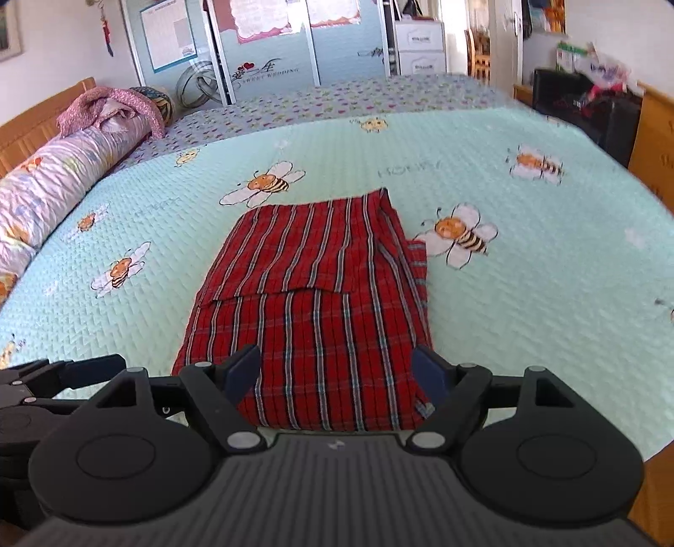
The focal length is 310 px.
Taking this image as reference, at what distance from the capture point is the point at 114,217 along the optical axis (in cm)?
58.1

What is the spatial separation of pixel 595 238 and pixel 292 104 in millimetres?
1030

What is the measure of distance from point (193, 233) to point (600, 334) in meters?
0.552

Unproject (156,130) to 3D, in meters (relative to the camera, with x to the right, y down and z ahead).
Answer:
(-0.784, -0.647, 1.068)

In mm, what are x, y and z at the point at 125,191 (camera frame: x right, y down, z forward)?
(-583, -245, 685)

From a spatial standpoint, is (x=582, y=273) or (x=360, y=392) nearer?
(x=360, y=392)

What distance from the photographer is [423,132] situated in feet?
2.069

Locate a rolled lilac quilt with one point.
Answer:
(55, 185)

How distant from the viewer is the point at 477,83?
39.40 inches

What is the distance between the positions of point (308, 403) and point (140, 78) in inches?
110.13

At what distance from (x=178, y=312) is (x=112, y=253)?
0.906 ft

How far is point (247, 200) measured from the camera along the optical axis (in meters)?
0.509

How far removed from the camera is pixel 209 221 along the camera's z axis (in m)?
0.476

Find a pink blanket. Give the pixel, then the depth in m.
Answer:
(114,105), 0.852 m

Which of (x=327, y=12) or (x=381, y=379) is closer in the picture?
(x=381, y=379)

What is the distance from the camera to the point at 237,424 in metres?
0.063

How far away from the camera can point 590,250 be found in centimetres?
30.5

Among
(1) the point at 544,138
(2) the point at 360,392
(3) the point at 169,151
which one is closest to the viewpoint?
(2) the point at 360,392

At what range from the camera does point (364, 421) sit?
8.00 inches
